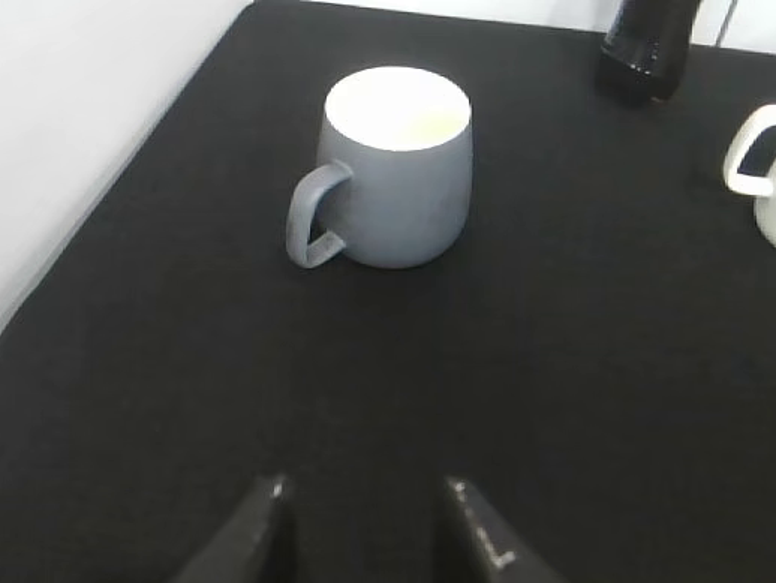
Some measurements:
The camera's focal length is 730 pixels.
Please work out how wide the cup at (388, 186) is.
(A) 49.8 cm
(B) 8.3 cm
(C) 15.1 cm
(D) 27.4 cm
B
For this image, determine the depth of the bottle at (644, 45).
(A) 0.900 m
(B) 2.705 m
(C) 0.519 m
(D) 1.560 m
C
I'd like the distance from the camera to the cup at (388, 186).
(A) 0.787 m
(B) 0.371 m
B
